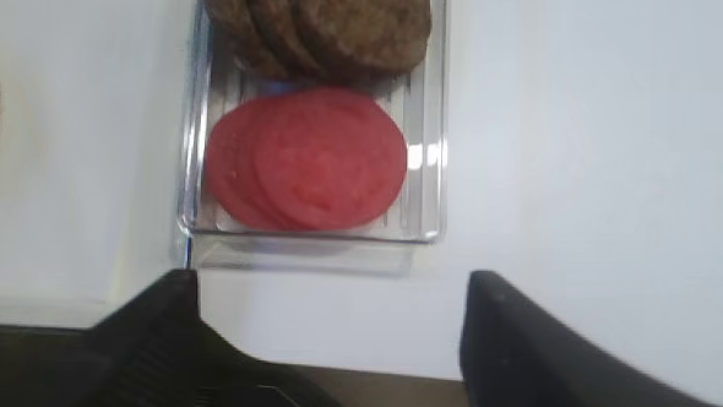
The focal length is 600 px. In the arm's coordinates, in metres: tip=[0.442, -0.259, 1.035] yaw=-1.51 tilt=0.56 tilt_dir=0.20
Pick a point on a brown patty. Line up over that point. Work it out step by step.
Brown patty: pixel (362, 12)
Where the gripper would land: (363, 303)
Offset right in the picture ≈ 0.001 m
Offset up in the picture ≈ 0.154 m
Picture right, in the arm's axes = (cos(yaw), sin(yaw)) = (cos(-1.51), sin(-1.51)) = (0.061, -0.998)
Picture up, in the arm's axes = (-sin(yaw), cos(yaw)) = (0.998, 0.061)
Move = offset right * picture right + offset up * picture up = 0.001 * (0.061, -0.998) + 0.154 * (0.998, 0.061) = (0.154, 0.008) m
Goal = tip + move = (0.442, -0.259) + (0.154, 0.008) = (0.596, -0.251) m
Distance to move = sqrt(0.154^2 + 0.008^2) = 0.154 m
Lined up to begin with (within 0.02 m)? 0.154 >= 0.02, so no
